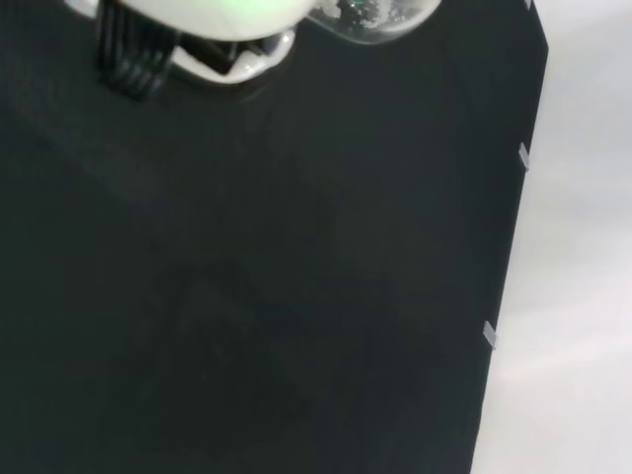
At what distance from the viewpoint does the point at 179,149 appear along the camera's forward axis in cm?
37.2

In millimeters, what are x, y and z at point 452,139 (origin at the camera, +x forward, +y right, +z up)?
(708, 157, 115)

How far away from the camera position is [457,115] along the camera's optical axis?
719mm

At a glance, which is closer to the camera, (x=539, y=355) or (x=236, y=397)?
(x=236, y=397)

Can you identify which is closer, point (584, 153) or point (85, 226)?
point (85, 226)

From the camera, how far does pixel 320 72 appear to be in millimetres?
494

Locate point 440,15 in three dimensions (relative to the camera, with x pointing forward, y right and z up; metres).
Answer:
(0.685, 0.137, 0.251)

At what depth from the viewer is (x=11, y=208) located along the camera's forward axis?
0.945ft

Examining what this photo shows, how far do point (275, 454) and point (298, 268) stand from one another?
5.42 inches

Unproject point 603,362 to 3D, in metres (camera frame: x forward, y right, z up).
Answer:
(0.709, 0.332, -0.146)

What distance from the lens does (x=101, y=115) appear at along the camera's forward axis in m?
0.328

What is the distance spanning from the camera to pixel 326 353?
494 millimetres

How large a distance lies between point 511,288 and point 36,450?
0.673 metres

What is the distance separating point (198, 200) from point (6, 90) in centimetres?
12.9

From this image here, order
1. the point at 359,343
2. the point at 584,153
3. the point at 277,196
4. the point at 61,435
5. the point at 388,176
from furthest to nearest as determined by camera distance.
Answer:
the point at 584,153 > the point at 388,176 > the point at 359,343 > the point at 277,196 > the point at 61,435

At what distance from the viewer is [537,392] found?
0.740m

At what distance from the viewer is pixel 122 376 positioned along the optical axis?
0.337m

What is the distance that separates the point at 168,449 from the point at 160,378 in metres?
0.043

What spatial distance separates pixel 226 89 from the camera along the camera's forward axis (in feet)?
1.331

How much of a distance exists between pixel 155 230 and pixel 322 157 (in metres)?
0.181

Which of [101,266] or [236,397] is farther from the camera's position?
[236,397]

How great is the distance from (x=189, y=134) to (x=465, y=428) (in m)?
0.517

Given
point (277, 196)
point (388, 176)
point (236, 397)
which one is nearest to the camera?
point (236, 397)
